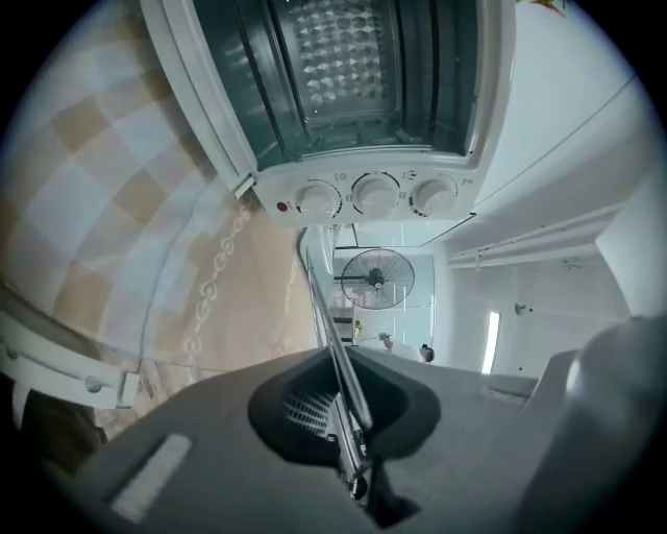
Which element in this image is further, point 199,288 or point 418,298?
point 418,298

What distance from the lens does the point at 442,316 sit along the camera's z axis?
2752 millimetres

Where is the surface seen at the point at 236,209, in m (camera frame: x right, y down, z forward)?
(-0.112, -0.068, 0.154)

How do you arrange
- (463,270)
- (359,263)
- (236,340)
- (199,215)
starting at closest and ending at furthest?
(199,215), (236,340), (359,263), (463,270)

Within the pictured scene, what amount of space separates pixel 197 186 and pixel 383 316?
10.684ft

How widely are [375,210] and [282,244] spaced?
17.8 centimetres

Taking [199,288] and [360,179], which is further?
[360,179]

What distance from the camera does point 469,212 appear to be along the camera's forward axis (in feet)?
0.476

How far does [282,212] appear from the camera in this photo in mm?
176

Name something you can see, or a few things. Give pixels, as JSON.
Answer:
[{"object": "open oven", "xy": [365, 105]}]

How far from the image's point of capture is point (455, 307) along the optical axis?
8.731 ft

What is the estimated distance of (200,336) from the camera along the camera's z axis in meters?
0.105

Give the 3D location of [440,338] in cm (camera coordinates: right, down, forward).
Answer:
(214.6, 142.7, 270.8)

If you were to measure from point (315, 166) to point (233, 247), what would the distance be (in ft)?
0.394

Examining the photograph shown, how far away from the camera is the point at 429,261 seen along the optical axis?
115.27 inches

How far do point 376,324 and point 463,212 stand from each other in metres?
3.170

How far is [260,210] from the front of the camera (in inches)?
7.87

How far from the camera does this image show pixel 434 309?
2.814 meters
